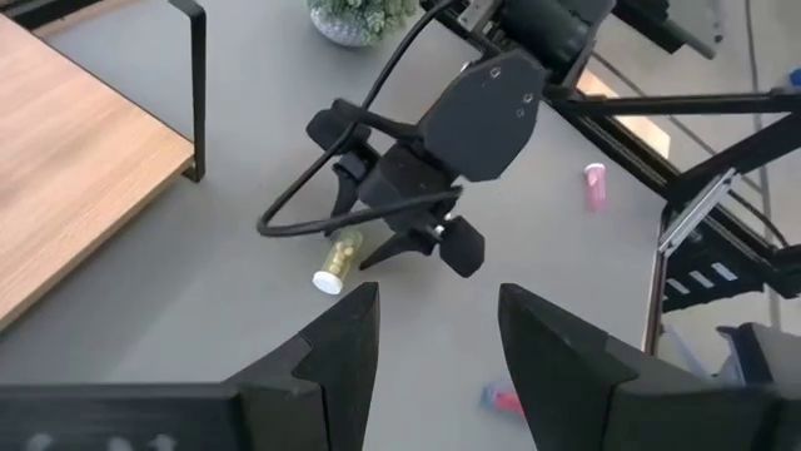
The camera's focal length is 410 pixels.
Seen from the camera, the small green plant at (382, 24) lies at a depth of forty-three centimetres.
The yellowish bottle at (329, 277) sits twenty-six centimetres from the gripper's fingertips.
The arm's lateral step to align the jaws with the small green plant at (382, 24) is three centimetres to the left.
To point straight at the small green plant at (382, 24), the robot's hand shifts in its camera picture up.
